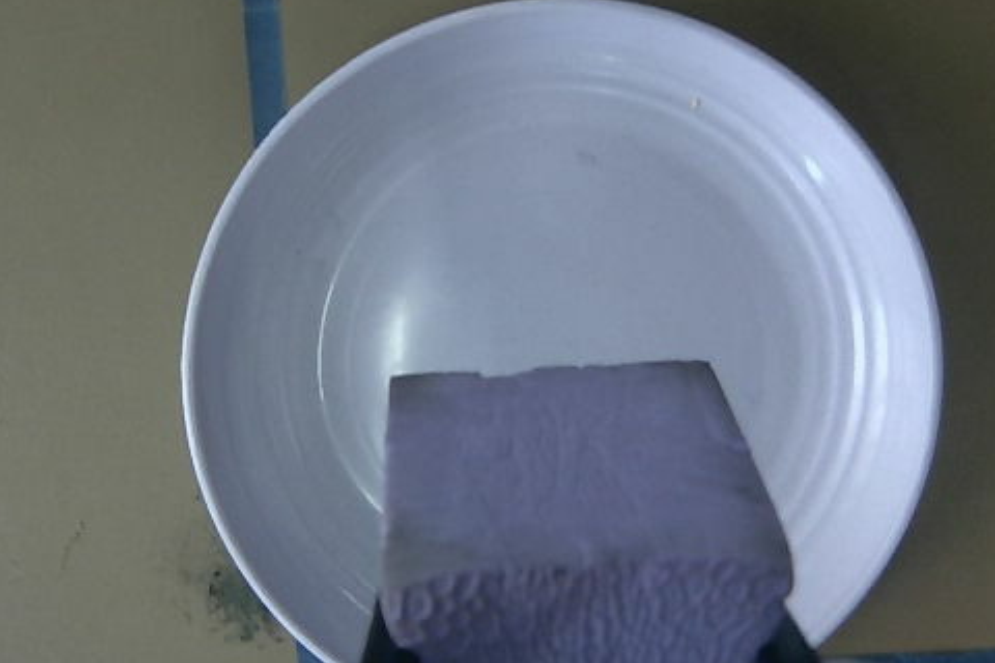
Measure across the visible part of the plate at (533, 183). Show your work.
True span ≈ 19.5 cm
Opposite edges: (185, 343), (936, 308)
Span in the image = √((936 − 185)² + (343 − 308)²) = 752 px
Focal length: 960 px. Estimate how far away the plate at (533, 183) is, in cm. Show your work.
Depth = focal length × true span / span in the image = 960 × 19.5 / 752 = 24.9 cm
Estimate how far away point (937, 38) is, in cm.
26.4
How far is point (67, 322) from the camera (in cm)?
27.6
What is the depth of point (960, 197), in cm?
26.9
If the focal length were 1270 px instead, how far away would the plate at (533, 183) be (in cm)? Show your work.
Depth = focal length × true span / span in the image = 1270 × 19.5 / 752 = 32.9 cm
